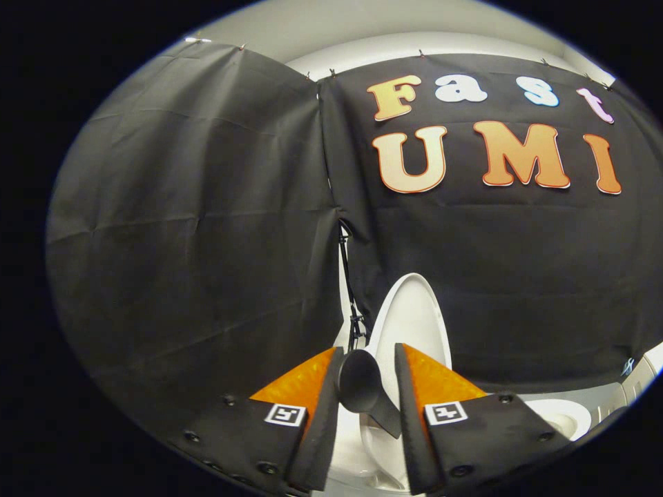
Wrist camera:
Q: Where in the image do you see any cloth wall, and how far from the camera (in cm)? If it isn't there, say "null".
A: (200, 241), 56.1 cm
